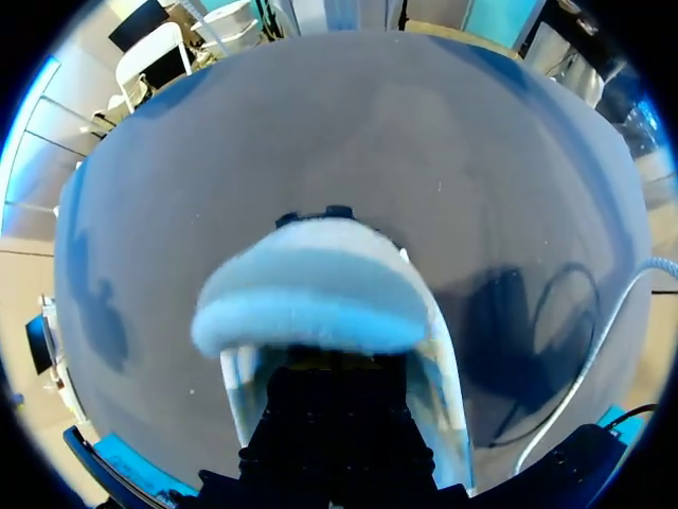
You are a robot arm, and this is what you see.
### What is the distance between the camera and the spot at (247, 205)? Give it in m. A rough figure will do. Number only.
0.16

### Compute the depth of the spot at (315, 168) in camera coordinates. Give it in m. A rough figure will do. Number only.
0.16

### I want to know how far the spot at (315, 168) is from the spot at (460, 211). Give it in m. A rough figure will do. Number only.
0.11

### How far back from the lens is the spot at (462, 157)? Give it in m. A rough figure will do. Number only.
0.15

